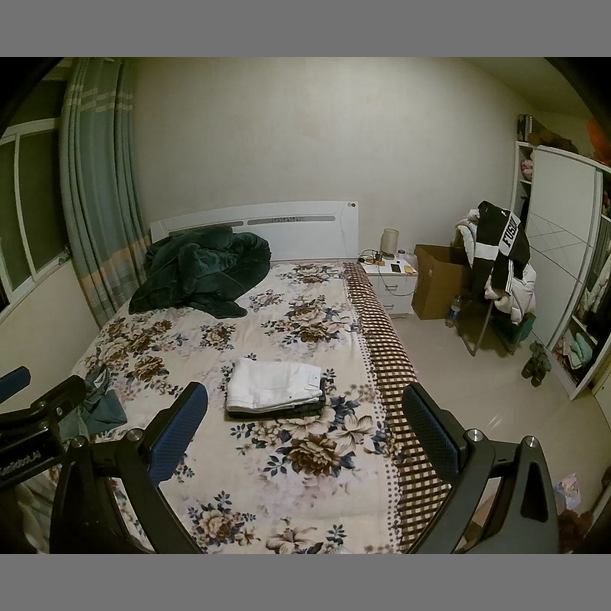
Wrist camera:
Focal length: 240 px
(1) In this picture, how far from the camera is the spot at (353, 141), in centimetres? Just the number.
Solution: 142.8
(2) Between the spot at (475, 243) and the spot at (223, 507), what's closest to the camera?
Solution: spot at (223, 507)
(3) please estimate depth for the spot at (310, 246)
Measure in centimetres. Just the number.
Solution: 184.9
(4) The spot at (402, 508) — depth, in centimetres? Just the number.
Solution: 44.9
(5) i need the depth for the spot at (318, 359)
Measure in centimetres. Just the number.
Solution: 93.8
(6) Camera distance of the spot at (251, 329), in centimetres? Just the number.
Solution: 112.1
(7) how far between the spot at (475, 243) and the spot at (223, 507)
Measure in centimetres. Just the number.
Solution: 203.8
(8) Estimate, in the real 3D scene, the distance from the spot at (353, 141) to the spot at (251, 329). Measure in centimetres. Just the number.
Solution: 156.8
